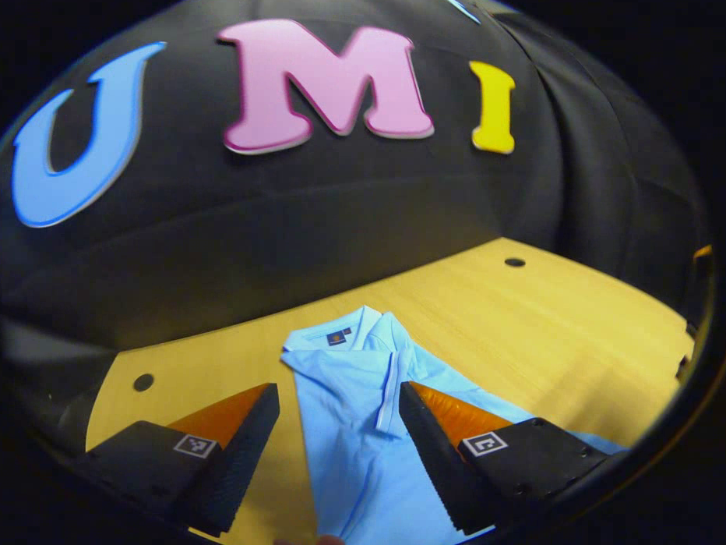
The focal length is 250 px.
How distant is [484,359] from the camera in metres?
0.29

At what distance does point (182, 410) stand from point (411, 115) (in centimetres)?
64.3

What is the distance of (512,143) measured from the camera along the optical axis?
48.3 cm

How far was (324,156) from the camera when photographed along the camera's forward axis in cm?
32.8

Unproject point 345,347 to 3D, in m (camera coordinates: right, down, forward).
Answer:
(-0.026, 0.133, 0.381)

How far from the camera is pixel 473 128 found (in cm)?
41.1

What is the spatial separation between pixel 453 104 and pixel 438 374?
1.727 ft

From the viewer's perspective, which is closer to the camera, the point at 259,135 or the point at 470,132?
the point at 259,135

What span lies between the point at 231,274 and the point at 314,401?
25.8 cm

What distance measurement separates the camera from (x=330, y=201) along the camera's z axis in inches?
14.82

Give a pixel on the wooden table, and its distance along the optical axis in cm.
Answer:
[541, 334], 30.9 cm

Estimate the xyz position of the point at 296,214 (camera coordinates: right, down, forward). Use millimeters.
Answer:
(-99, -100, 362)

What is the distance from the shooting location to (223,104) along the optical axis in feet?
0.72

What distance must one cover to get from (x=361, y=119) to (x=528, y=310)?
1.466 feet

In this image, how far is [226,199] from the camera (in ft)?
0.98

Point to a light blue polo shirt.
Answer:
(347, 427)

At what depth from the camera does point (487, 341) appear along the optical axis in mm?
328

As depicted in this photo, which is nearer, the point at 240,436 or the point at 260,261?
the point at 240,436

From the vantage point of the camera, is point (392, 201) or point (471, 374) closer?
point (471, 374)
